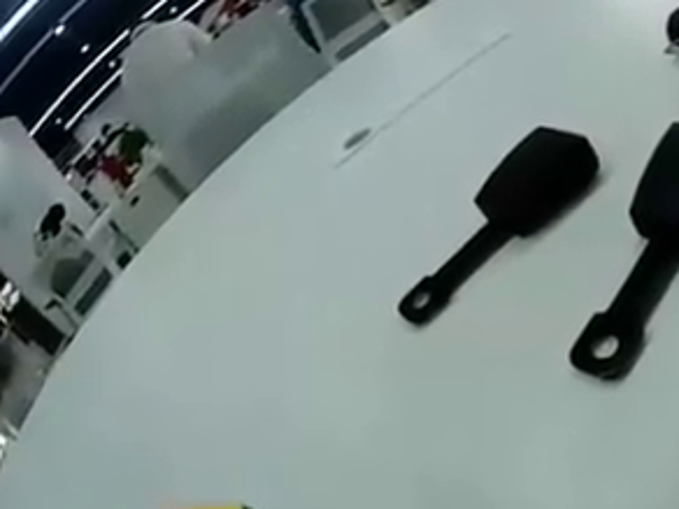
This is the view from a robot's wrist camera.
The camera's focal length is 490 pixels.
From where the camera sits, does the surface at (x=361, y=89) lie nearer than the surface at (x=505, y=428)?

No.

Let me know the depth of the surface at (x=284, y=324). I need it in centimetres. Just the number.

39.5

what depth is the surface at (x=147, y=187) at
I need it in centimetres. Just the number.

268.9

